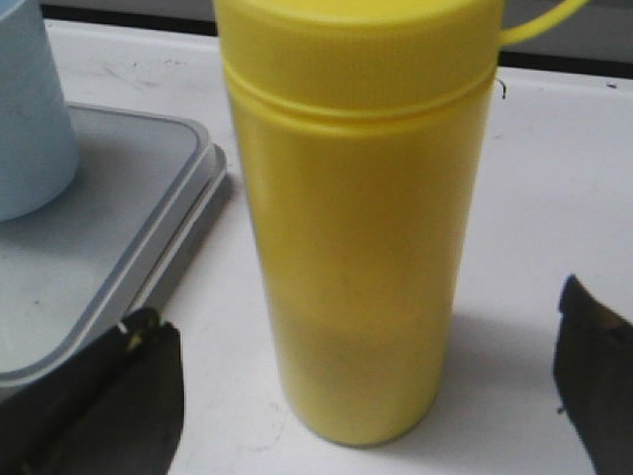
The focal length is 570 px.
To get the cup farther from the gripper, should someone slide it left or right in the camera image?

Left.

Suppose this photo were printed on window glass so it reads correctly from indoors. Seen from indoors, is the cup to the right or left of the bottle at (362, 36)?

Left.

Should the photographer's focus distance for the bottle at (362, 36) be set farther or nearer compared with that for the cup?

Nearer.

